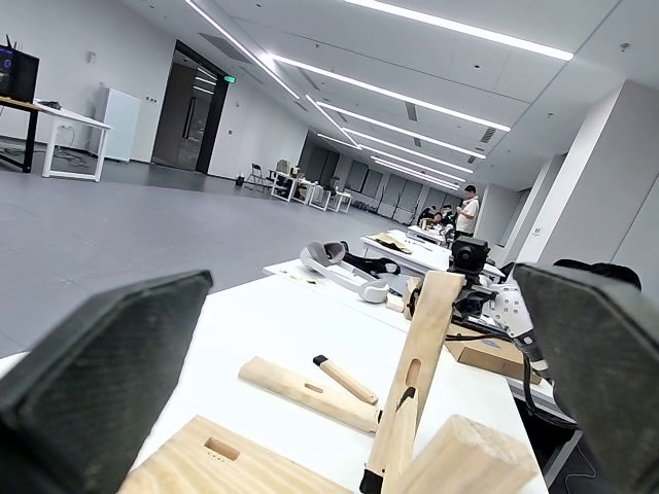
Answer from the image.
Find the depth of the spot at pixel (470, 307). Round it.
0.40 m
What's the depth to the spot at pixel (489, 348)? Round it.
0.83 m
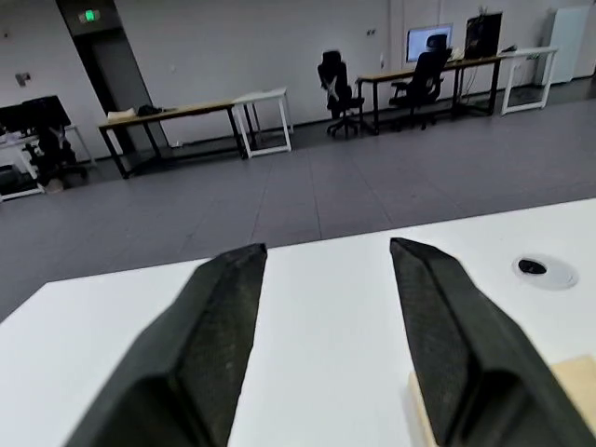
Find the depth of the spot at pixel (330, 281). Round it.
0.36 m
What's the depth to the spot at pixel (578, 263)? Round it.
0.33 m
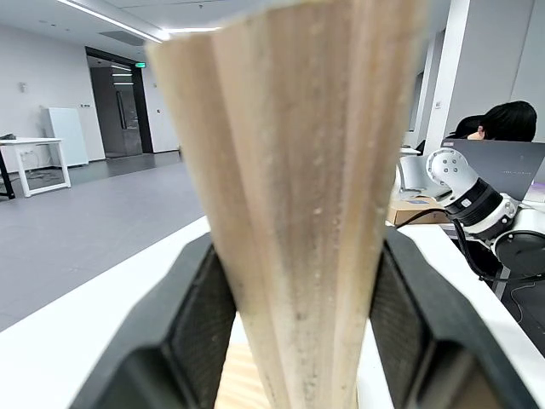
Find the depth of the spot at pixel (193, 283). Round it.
0.06 m
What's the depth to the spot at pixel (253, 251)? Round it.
0.06 m
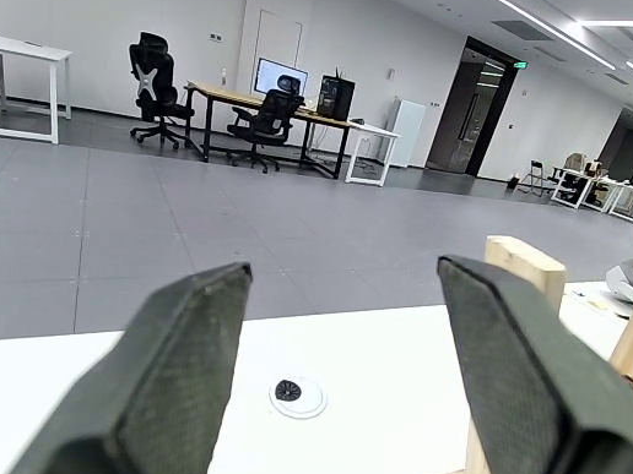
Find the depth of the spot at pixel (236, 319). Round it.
0.09 m
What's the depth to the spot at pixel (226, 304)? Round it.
0.09 m
